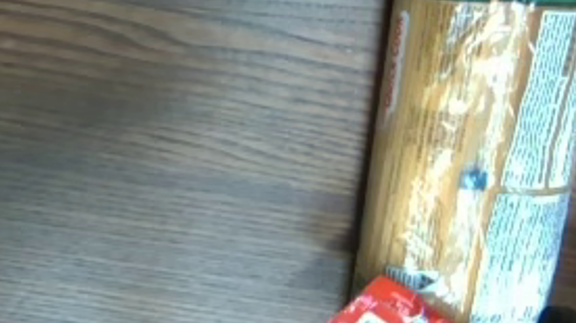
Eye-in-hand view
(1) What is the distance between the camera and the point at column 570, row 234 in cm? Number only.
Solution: 35.3
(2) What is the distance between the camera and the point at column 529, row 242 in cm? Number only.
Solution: 31.2
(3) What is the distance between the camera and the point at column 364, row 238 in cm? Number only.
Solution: 31.8
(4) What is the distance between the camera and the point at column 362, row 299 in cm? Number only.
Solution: 31.8
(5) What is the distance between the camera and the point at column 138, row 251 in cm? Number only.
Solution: 31.4
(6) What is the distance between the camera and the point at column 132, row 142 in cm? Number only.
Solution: 29.5
